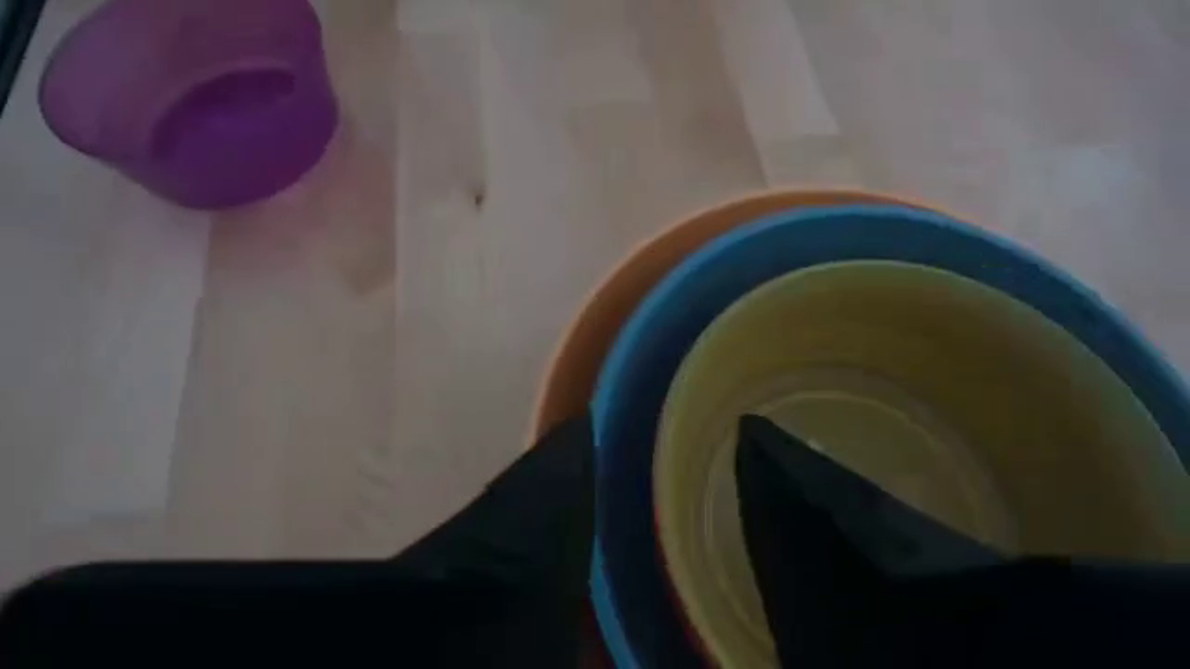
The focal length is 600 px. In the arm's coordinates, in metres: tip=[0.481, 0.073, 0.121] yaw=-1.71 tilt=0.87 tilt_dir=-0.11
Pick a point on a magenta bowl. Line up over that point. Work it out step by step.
Magenta bowl: at (186, 95)
Spot straight below the gripper: (649, 485)
Gap right in the image ~ -0.227 m
Gap up in the image ~ 0.220 m
Image right, in the arm's axes = (cos(yaw), sin(yaw)) = (cos(-1.71), sin(-1.71)) = (-0.139, -0.990)
Image up, in the arm's axes = (-sin(yaw), cos(yaw)) = (0.990, -0.139)
Move = gap right * image right + gap up * image up = -0.227 * (-0.139, -0.990) + 0.220 * (0.990, -0.139) = (0.249, 0.194) m
Target = tip + move = (0.481, 0.073) + (0.249, 0.194) = (0.730, 0.267) m
Distance to move = sqrt(0.249**2 + 0.194**2) = 0.316 m
Lined up to begin with (within 0.02 m)? 0.316 >= 0.02, so no
